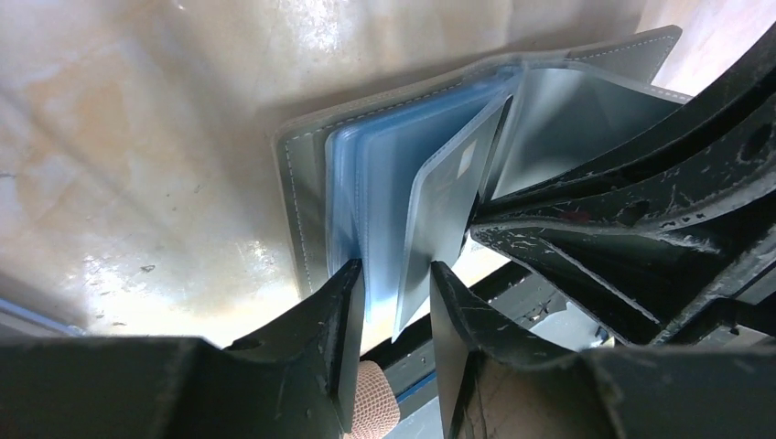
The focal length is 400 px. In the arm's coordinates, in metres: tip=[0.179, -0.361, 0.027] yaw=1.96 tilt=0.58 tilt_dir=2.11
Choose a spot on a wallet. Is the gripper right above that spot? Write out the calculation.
Wallet: pixel (394, 159)
Going straight down, the gripper lands at: (394, 270)
Error right in the image ≈ 0.001 m
Error up in the image ≈ 0.050 m
Image right, in the arm's axes = (cos(yaw), sin(yaw)) = (cos(1.96), sin(1.96)) = (-0.379, 0.925)
Image up, in the arm's axes = (-sin(yaw), cos(yaw)) = (-0.925, -0.379)
Move = error right × image right + error up × image up = 0.001 × (-0.379, 0.925) + 0.050 × (-0.925, -0.379) = (-0.047, -0.018) m
Goal = tip + move = (0.179, -0.361) + (-0.047, -0.018) = (0.132, -0.379) m
Length of the move = √((-0.047)² + (-0.018)²) = 0.050 m
Lined up (within 0.02 m)? 0.050 ≥ 0.02, so no
